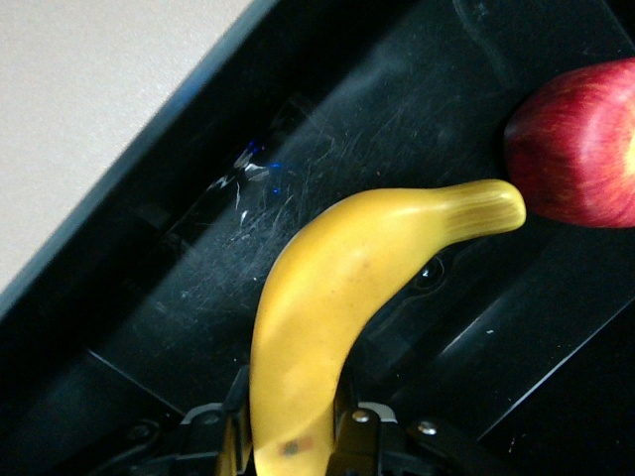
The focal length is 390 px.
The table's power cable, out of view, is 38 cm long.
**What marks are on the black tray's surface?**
Light scratches and scuffs

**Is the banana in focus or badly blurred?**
The banana is reasonably in focus.

**Give me the depth of the point at <527, 391>.**
23.0 centimetres.

**Which is the closer of the two, the point at <357, 430> or the point at <562, 114>?**
The point at <357, 430>.

**What's the z-distance of the banana at <347, 288> from the camera?**
12.9 centimetres.

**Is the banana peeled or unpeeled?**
Unpeeled

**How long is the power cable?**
38 cm

